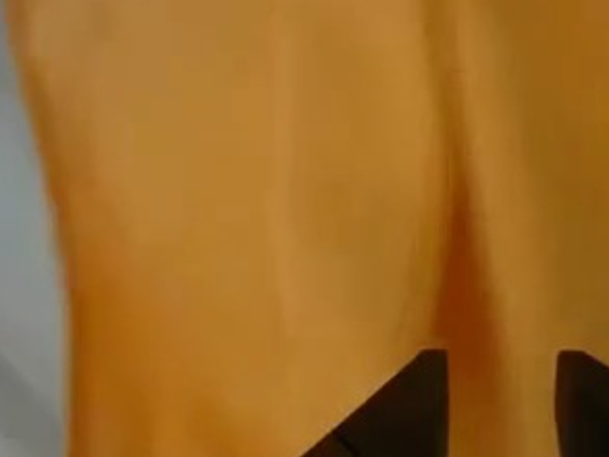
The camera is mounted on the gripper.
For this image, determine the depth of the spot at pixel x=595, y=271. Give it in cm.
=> 12.8 centimetres, roughly.
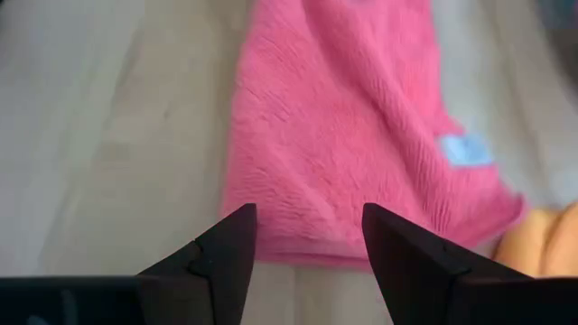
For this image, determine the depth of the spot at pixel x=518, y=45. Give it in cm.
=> 26.3 centimetres, roughly.
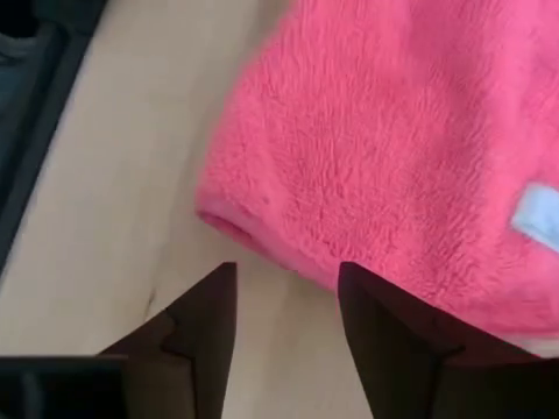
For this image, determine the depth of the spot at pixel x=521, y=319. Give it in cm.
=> 13.5 centimetres, roughly.
